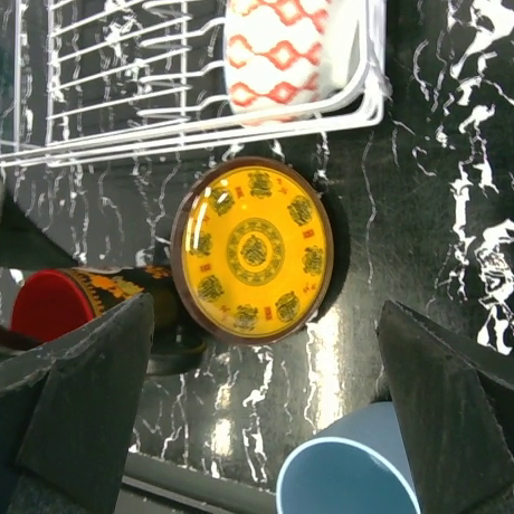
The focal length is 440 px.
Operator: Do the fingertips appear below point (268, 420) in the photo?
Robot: no
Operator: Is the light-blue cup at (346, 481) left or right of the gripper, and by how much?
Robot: right: 51 mm
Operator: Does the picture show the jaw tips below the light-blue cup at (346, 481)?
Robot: no
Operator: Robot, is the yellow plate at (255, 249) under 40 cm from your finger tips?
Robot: yes
